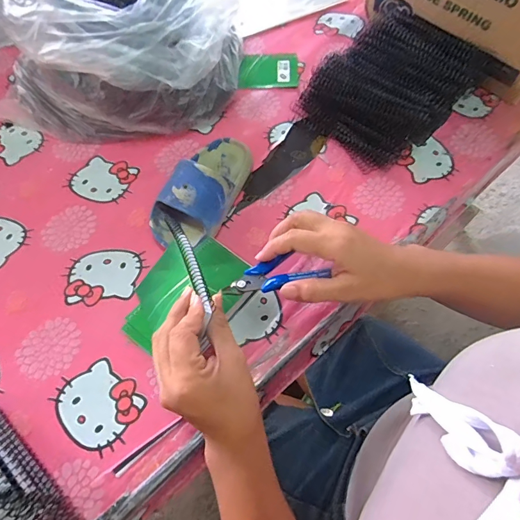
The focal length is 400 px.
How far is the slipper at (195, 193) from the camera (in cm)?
49.5
